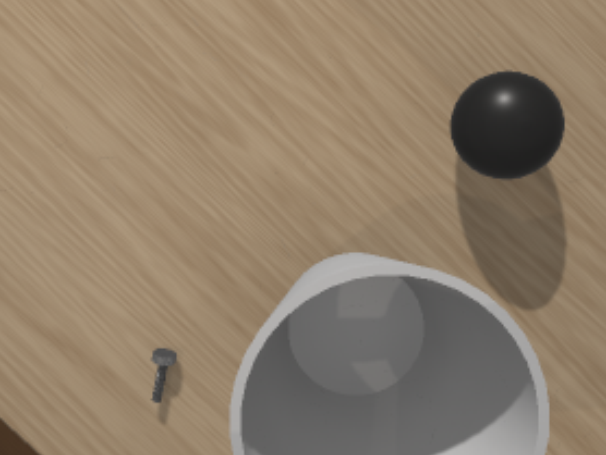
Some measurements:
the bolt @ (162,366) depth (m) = 0.249
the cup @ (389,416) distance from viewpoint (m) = 0.239
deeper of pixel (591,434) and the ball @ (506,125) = pixel (591,434)
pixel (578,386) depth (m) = 0.262
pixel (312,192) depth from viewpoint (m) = 0.247
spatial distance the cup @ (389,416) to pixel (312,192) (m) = 0.090
